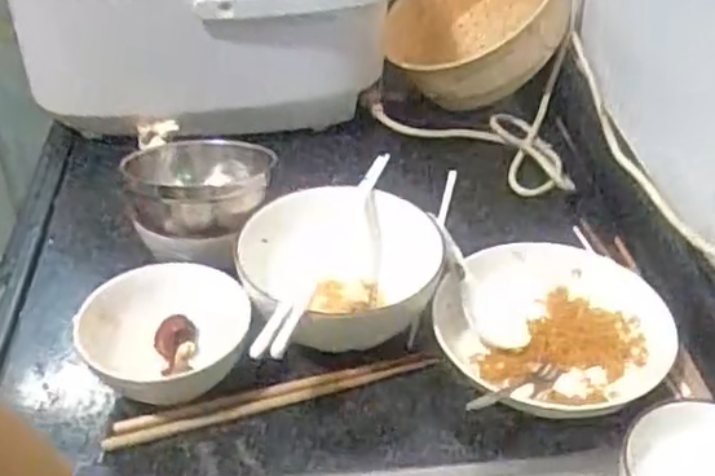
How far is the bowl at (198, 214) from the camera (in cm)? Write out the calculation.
Opposite edges: (118, 166), (276, 166)
Physical size ≈ 12.0 cm
Size in pixels = 276 − 118 = 158 px
Focal length ≈ 840 px
Distance = focal length × physical size / size in pixels = 840 × 12.0 / 158 = 63.8 cm
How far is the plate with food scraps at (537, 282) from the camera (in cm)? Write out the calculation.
Opposite edges: (433, 330), (678, 330)
Physical size ≈ 17.9 cm
Size in pixels = 678 − 433 = 245 px
Distance = focal length × physical size / size in pixels = 840 × 17.9 / 245 = 61.4 cm
